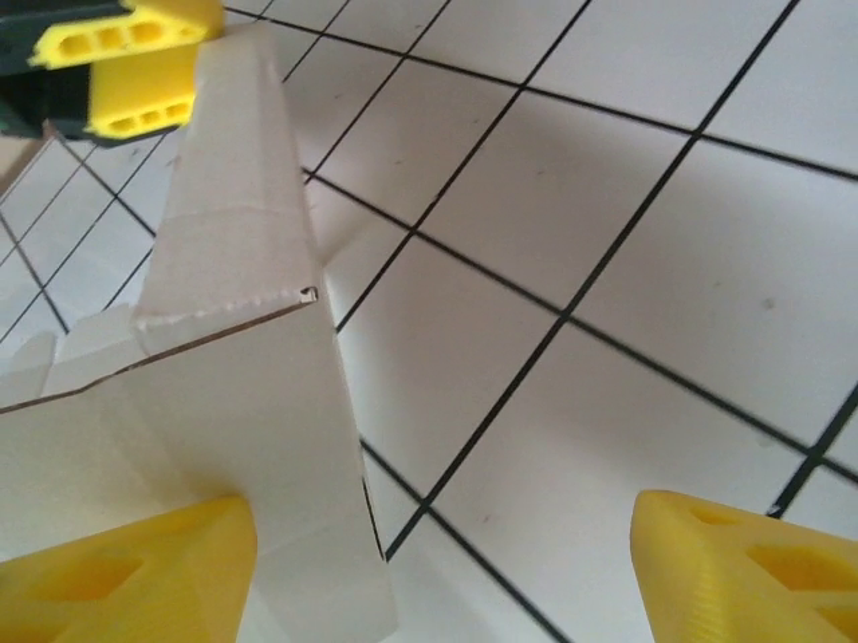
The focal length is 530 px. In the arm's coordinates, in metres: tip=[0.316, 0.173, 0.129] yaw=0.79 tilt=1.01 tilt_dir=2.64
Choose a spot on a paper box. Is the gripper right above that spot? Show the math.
Paper box: at (197, 394)
Going straight down, the gripper lands at: (575, 563)
Offset right in the picture ≈ -0.017 m
Offset up in the picture ≈ 0.013 m
Picture right, in the arm's axes = (cos(yaw), sin(yaw)) = (cos(0.79), sin(0.79)) = (0.704, 0.710)
Picture up, in the arm's axes = (-sin(yaw), cos(yaw)) = (-0.710, 0.704)
Move = offset right * picture right + offset up * picture up = -0.017 * (0.704, 0.710) + 0.013 * (-0.710, 0.704) = (-0.021, -0.003) m
Target = tip + move = (0.316, 0.173) + (-0.021, -0.003) = (0.295, 0.170) m
Distance to move = sqrt((-0.021)^2 + (-0.003)^2) = 0.021 m
Lined up (within 0.02 m)? 0.021 >= 0.02, so no
